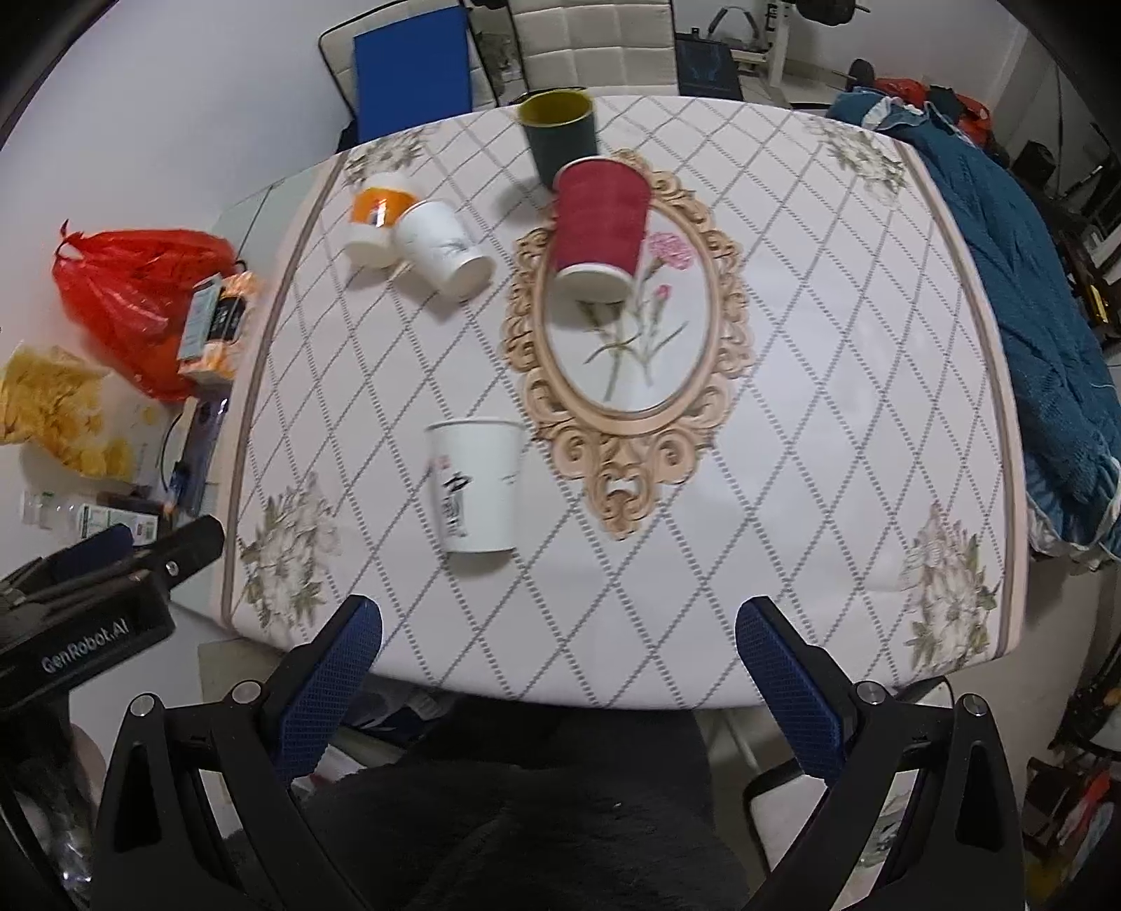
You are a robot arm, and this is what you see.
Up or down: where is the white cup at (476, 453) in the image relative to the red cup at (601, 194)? Down.
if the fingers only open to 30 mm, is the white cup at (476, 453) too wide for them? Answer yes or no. Yes.
